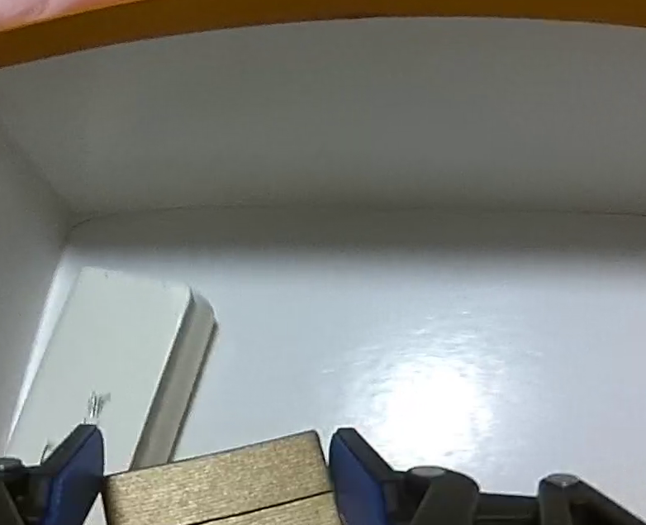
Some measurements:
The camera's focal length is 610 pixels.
Between the point at [264, 301] and the point at [339, 72], the object deeper in the scene is the point at [264, 301].
Looking through the camera, the point at [447, 308] is about 22.9cm away.
In the real scene, the point at [447, 308] and the point at [339, 72] are separated by 9.6cm, point to point.
